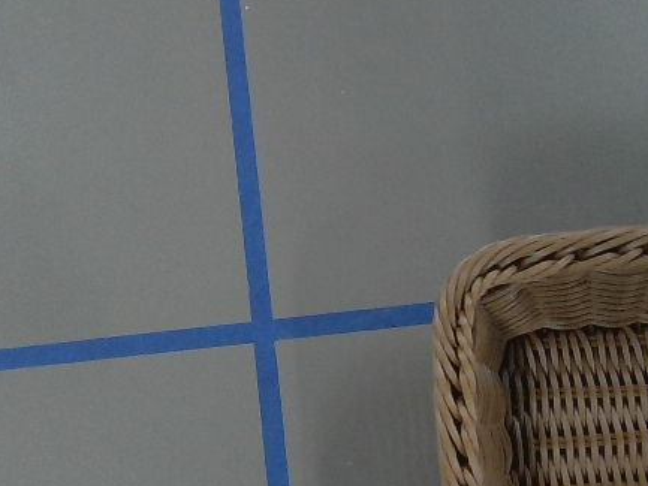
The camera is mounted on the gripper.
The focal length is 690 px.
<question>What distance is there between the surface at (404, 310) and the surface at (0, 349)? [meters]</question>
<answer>Estimated: 0.197 meters.</answer>
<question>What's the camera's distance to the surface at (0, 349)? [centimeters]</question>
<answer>Around 33.2 centimeters.</answer>
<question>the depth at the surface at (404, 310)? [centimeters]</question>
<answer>That's 33.1 centimeters.</answer>
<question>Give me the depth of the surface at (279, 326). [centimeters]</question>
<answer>Maybe 33.1 centimeters.</answer>
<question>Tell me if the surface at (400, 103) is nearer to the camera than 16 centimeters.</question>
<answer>No.</answer>
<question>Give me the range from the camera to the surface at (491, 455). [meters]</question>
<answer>I'd estimate 0.288 meters.</answer>
